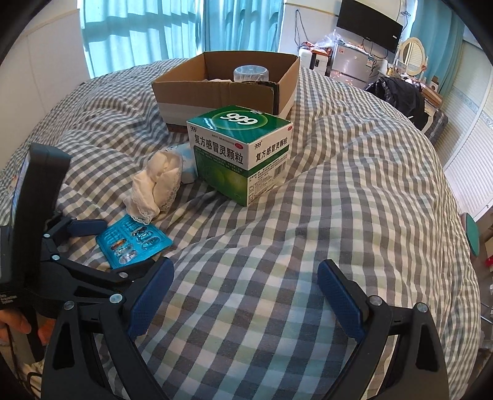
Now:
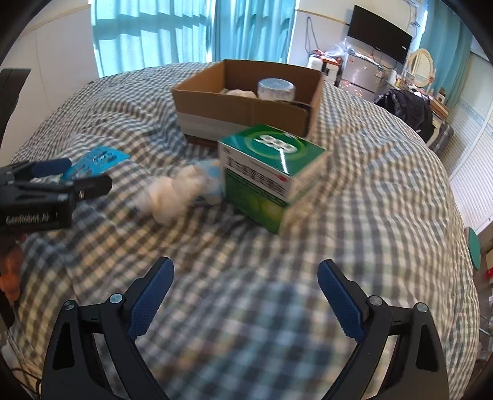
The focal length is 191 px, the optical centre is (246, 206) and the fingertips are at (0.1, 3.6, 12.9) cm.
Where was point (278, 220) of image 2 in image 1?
[244, 191]
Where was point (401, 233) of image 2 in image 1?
[377, 201]
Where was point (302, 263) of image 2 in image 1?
[265, 230]
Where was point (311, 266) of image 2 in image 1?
[273, 232]
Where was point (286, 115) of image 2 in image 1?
[257, 96]
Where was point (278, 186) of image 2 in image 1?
[236, 154]
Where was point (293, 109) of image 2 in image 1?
[260, 89]
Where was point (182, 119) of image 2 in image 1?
[163, 109]
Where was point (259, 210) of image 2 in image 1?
[225, 182]
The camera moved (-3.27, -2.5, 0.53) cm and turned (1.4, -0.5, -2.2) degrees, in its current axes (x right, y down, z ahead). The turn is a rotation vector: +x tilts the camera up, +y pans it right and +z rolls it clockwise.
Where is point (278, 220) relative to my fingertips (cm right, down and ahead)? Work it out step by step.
Same point in image 1: (244, 191)
Lens distortion: small
With the camera's turn undone = (244, 191) rotated by (-1.4, 0.5, 2.2) degrees = (246, 196)
Disparity in x = 246 - 278 = -32 px
Pixels from centre = 246 - 246 = 0 px
Depth = (focal length × move right - pixels from centre × move ahead) / disparity = (191 × (-3.27) - 0 × 0.53) / (-32) = (-624.57 - 0) / (-32) = -624.57 / (-32) = 19.5 cm
Right of the camera = (x - centre x) × depth / focal length = (278 - 246) × 19.5 / 191 = 3.3 cm
Down from the camera = (y - centre y) × depth / focal length = (220 - 206) × 19.5 / 191 = 1.4 cm
Offset = (right, down, depth) - fingertips = (3.3, 1.4, 19.5) - (0.1, 3.6, 12.9) = (3.2, -2.2, 6.6) cm
Between the fingers? no
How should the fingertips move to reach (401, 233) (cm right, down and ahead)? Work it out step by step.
Same point in image 1: (377, 201)
Lens distortion: too large to triangulate
Depth ≈ 15.1 cm
Right of the camera ≈ 16.5 cm
Down from the camera ≈ 2.8 cm
Offset = (right, down, depth) - fingertips = (16.5, 2.8, 15.1) - (0.1, 3.6, 12.9) = (16.4, -0.8, 2.2) cm
Between the fingers? no
